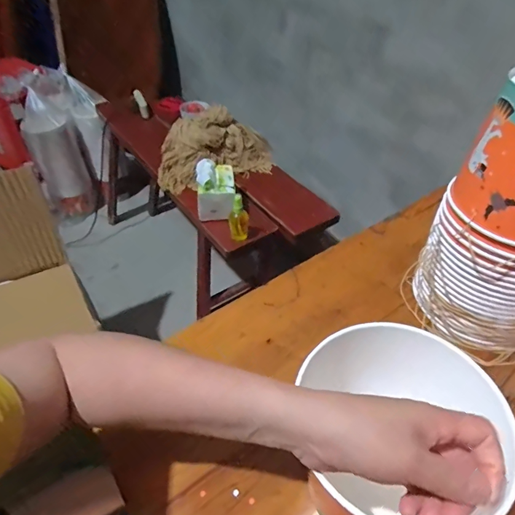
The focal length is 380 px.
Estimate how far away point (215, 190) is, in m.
0.953
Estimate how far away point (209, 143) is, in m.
1.110
